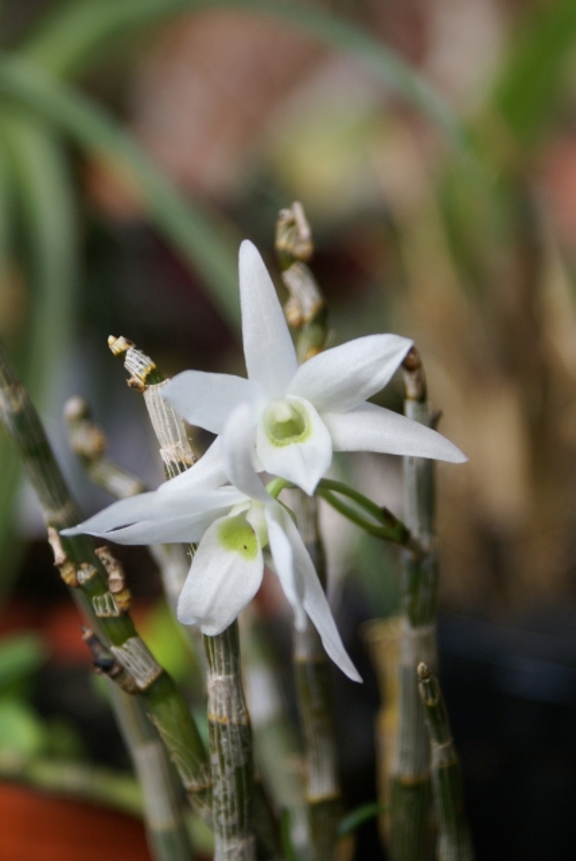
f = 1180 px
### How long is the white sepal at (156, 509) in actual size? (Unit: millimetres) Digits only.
26

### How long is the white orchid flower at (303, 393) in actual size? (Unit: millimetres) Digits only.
42

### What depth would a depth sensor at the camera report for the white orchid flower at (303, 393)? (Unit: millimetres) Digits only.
172

